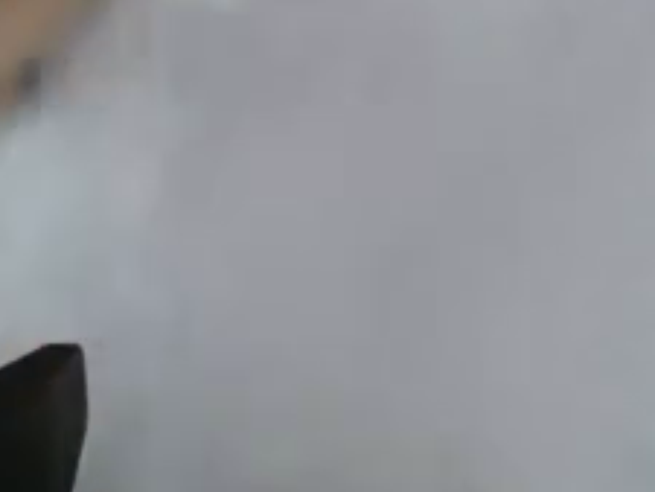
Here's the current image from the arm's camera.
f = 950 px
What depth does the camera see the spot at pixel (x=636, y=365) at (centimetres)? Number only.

33.4

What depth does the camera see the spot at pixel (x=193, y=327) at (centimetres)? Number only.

31.9

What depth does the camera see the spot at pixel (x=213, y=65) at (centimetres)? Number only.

29.3

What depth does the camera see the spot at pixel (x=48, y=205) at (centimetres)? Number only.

30.3

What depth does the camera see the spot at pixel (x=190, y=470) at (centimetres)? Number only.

33.5

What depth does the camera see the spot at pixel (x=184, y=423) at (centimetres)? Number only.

32.9

